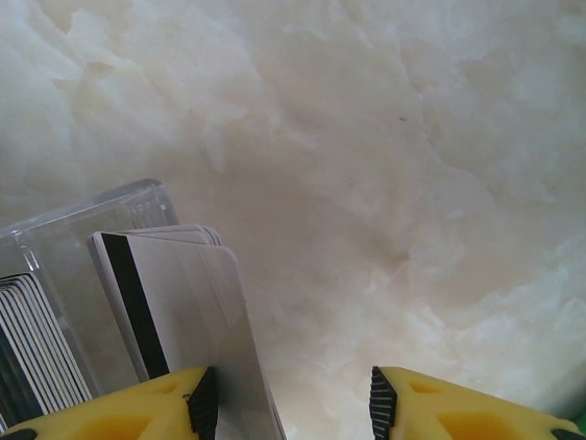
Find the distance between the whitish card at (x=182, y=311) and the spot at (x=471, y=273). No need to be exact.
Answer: 142 mm.
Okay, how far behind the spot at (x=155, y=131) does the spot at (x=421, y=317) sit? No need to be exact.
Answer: 30 mm.
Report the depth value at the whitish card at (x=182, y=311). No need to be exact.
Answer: 87 mm.
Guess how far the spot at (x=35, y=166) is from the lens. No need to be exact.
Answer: 142 mm.
